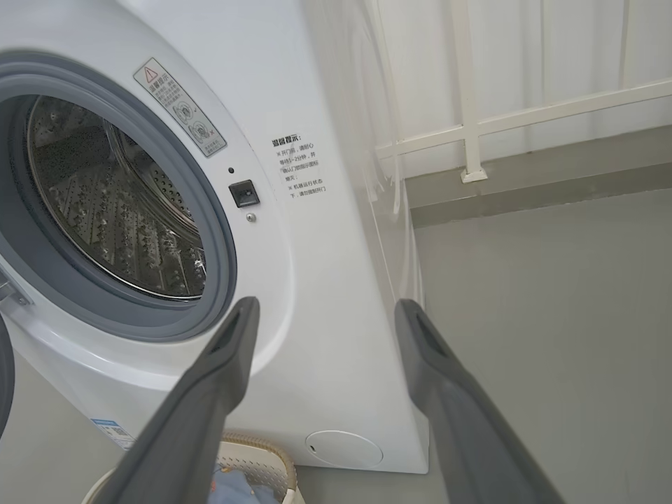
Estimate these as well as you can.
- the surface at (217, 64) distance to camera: 215 mm.
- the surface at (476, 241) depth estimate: 909 mm.
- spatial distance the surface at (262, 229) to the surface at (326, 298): 84 mm.
